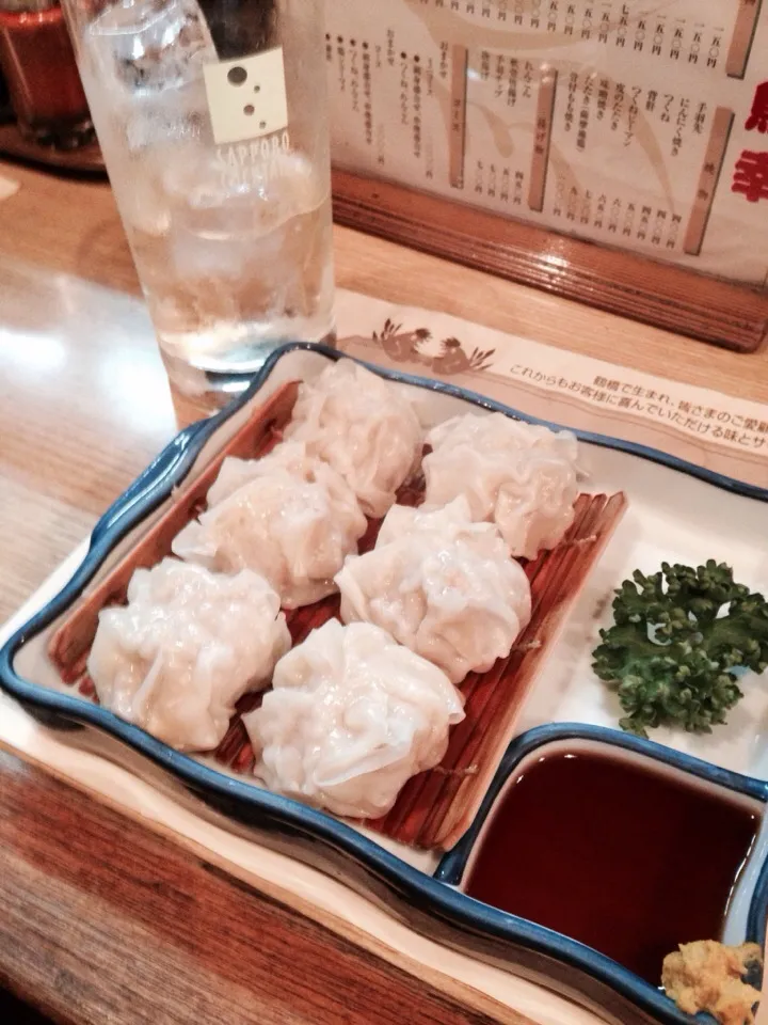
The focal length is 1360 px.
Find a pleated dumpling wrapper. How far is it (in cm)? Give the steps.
Position in the image: (352, 720)
Edges: (256, 762), (448, 679)
Span in the image = √((448 − 256)² + (762 − 679)²) = 209 px
Physical span ≈ 4.7 cm
Distance from the camera = focal length × physical span ÷ span in the image = 1360 × 4.7 ÷ 209 = 30.6 cm
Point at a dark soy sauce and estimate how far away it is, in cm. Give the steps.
Position in the image: (614, 856)
Edges: (484, 837), (738, 871)
Span in the image = √((738 − 484)² + (871 − 837)²) = 256 px
Physical span ≈ 5.6 cm
Distance from the camera = focal length × physical span ÷ span in the image = 1360 × 5.6 ÷ 256 = 29.7 cm
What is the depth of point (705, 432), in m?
0.40
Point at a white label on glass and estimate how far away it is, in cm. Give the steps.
Position in the image: (246, 96)
Edges: (220, 145), (277, 46)
Span in the image = √((277 − 220)² + (145 − 46)²) = 114 px
Physical span ≈ 3.0 cm
Distance from the camera = focal length × physical span ÷ span in the image = 1360 × 3.0 ÷ 114 = 35.8 cm
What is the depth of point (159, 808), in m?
0.31
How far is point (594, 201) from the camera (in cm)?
46.2
